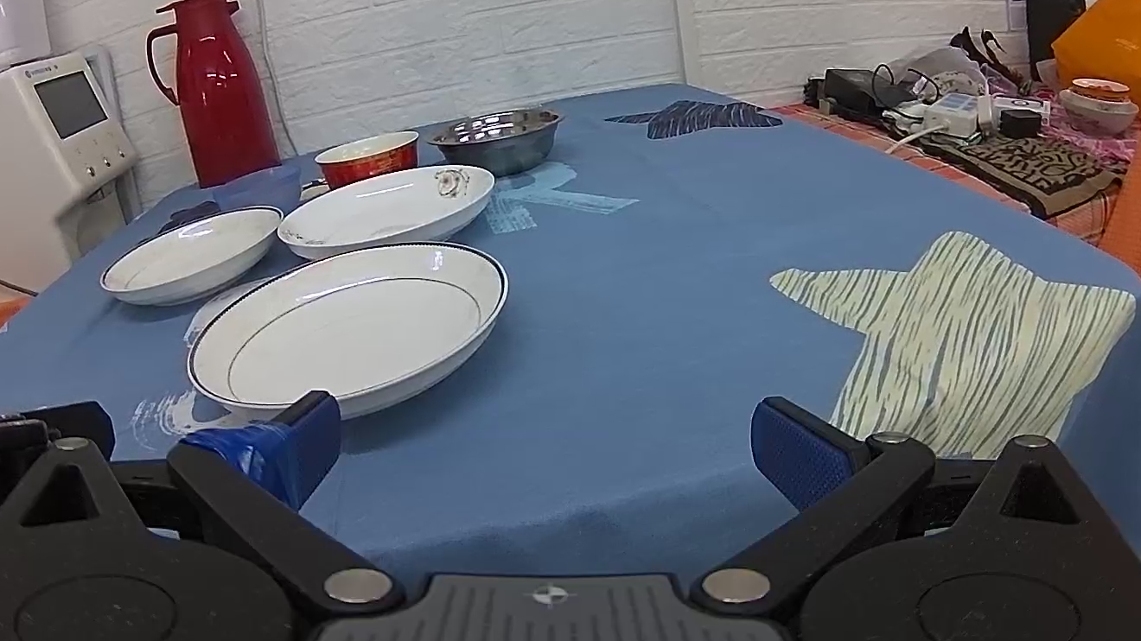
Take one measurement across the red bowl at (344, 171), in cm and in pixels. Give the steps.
Actual size ≈ 9.6 cm
Edges: (321, 171), (417, 146)
Apparent size = √((417 − 321)² + (171 − 146)²) = 99 px
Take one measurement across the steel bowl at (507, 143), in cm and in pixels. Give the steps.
Actual size ≈ 11.0 cm
Edges: (443, 153), (554, 135)
Apparent size = √((554 − 443)² + (153 − 135)²) = 112 px
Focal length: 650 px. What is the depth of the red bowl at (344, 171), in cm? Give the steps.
Distance = focal length × actual size ÷ apparent size = 650 × 9.6 ÷ 99 = 63.0 cm
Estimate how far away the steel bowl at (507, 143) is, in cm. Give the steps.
Distance = focal length × actual size ÷ apparent size = 650 × 11.0 ÷ 112 = 63.8 cm
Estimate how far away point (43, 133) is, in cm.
68.3
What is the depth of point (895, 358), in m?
0.256
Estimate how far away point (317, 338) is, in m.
0.348
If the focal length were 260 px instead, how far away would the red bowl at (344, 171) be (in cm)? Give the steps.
Distance = focal length × actual size ÷ apparent size = 260 × 9.6 ÷ 99 = 25.2 cm
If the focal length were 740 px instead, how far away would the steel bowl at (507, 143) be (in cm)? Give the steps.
Distance = focal length × actual size ÷ apparent size = 740 × 11.0 ÷ 112 = 72.7 cm
